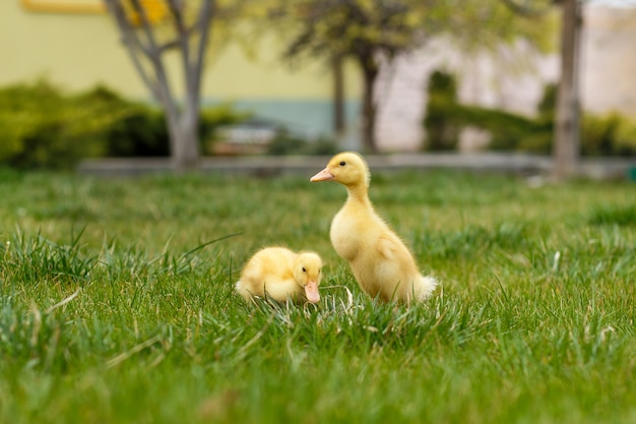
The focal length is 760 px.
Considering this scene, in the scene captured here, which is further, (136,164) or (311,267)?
(136,164)

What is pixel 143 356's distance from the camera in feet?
7.07

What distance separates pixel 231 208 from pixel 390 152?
10.5 metres

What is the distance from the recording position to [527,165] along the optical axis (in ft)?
43.5

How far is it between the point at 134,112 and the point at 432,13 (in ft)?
21.4

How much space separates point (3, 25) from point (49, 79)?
349 centimetres

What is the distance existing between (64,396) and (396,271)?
131cm

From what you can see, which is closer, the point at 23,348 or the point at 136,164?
the point at 23,348

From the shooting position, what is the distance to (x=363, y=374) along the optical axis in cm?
209

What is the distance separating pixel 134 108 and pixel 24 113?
12.3 ft

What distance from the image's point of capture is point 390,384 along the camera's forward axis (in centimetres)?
197

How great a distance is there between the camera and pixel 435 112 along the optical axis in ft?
57.6

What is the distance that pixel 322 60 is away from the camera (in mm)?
17562

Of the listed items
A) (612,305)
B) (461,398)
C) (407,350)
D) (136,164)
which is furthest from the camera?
(136,164)

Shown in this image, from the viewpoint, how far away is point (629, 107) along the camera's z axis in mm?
17906

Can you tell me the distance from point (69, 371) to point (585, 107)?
17940 millimetres

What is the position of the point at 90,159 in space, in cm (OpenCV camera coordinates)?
(-389, -90, 1297)

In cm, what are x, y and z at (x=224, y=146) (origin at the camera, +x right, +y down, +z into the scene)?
(-200, -138, 1612)

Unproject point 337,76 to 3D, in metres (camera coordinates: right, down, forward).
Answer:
(0.45, -3.10, 17.39)

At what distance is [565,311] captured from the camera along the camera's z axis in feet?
9.25

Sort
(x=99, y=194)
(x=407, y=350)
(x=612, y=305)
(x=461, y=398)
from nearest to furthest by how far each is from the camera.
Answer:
(x=461, y=398) → (x=407, y=350) → (x=612, y=305) → (x=99, y=194)

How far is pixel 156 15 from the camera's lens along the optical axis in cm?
1526
